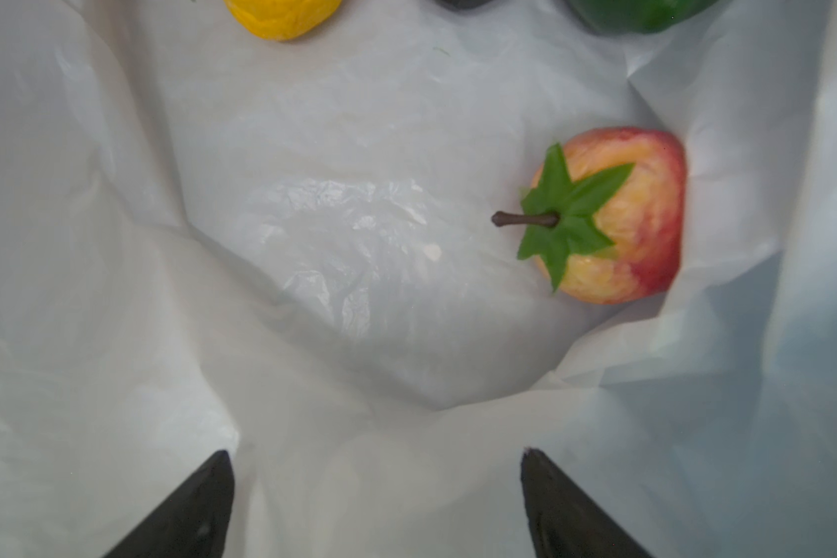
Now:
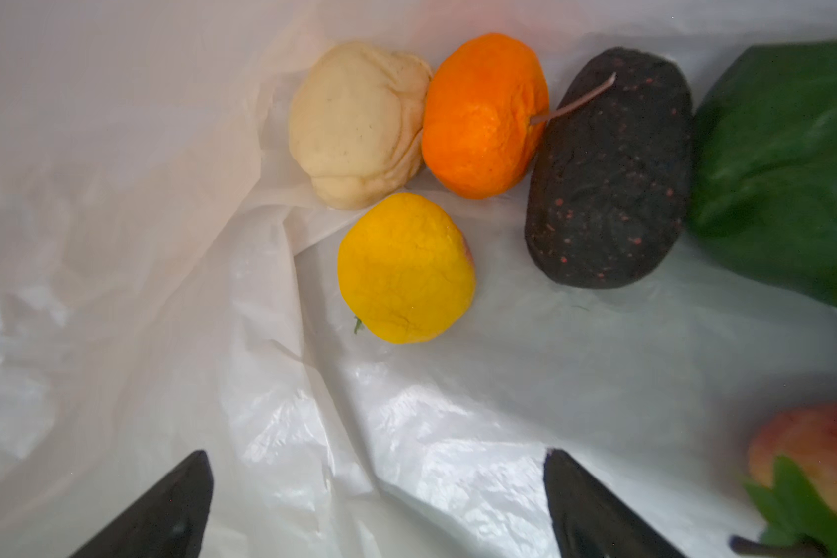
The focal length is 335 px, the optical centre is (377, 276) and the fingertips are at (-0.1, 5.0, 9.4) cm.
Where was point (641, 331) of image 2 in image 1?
[487, 83]
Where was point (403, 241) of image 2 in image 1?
out of view
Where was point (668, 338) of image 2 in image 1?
[507, 92]
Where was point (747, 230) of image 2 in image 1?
out of view
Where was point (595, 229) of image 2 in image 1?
out of view
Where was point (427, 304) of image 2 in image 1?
out of view
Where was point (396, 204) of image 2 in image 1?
out of view
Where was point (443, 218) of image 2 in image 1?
out of view
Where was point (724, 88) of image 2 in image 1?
out of view
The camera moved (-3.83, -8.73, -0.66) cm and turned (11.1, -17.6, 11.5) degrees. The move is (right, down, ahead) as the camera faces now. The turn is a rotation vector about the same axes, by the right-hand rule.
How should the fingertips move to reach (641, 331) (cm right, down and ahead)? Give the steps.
In image 1: (487, 83)
Lens distortion: small
Corrected for the turn = (487, 83) rotated by (-11.1, 17.6, -11.5) degrees = (560, 114)
Parallax in y = 114 - 331 = -217 px
Pixels from centre = 114 - 276 = -162 px
Depth = (focal length * move down - pixels from centre * move ahead) / parallax = (335 * (-8.73) - (-162) * (-0.66)) / (-217) = (-2924.55 - 106.92) / (-217) = -3031.47 / (-217) = 14.0 cm
Right of the camera = (x - centre x) * depth / focal length = (641 - 377) * 14.0 / 335 = 11.0 cm
Down from the camera = (y - centre y) * depth / focal length = (331 - 276) * 14.0 / 335 = 2.3 cm
Offset = (right, down, depth) - fingertips = (11.0, 2.3, 14.0) - (-0.1, 5.0, 9.4) = (11.1, -2.7, 4.6) cm
Would closing now pinch that exact spot? no
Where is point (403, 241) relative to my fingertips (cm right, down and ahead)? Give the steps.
In image 1: out of view, so can't triangulate
Depth: about 13.8 cm
Right of the camera = (x - centre x) * depth / focal length = (403 - 377) * 13.8 / 335 = 1.1 cm
Down from the camera = (y - centre y) * depth / focal length = (241 - 276) * 13.8 / 335 = -1.4 cm
Offset = (right, down, depth) - fingertips = (1.1, -1.4, 13.8) - (-0.1, 5.0, 9.4) = (1.2, -6.4, 4.4) cm
Would closing now pinch that exact spot? no
